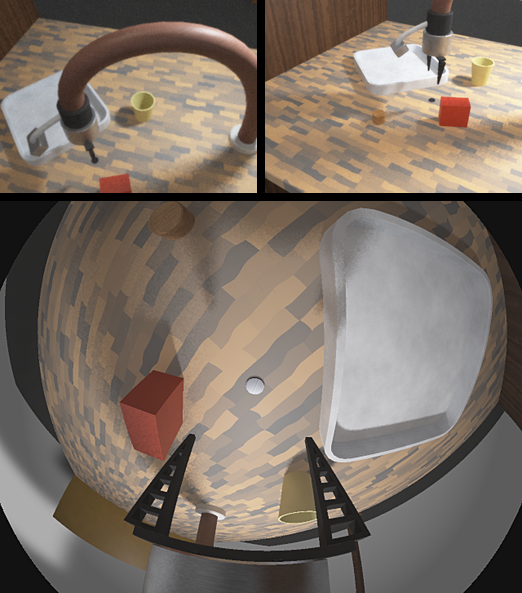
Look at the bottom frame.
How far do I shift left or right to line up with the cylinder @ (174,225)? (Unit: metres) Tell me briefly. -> The TCP must translate sideways to align with the cylinder @ (174,225), by 0.061 metres left.
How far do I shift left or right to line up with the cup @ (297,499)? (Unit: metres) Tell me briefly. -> The TCP must translate sideways to align with the cup @ (297,499), by 0.063 metres right.
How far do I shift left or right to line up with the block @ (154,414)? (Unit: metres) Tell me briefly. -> The TCP must translate sideways to align with the block @ (154,414), by 0.085 metres left.
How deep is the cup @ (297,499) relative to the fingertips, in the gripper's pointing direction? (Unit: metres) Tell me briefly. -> Depth-wise, along the approach, the cup @ (297,499) lies in front of the fingers by 0.019 metres.
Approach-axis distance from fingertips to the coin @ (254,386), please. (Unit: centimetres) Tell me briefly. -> The approach depth from the fingertips to the coin @ (254,386) is about 7.9 centimetres.
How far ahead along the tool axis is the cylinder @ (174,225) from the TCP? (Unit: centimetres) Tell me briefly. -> Looking down the gripper's axis, the fingertips are behind the cylinder @ (174,225) by 5.7 centimetres.
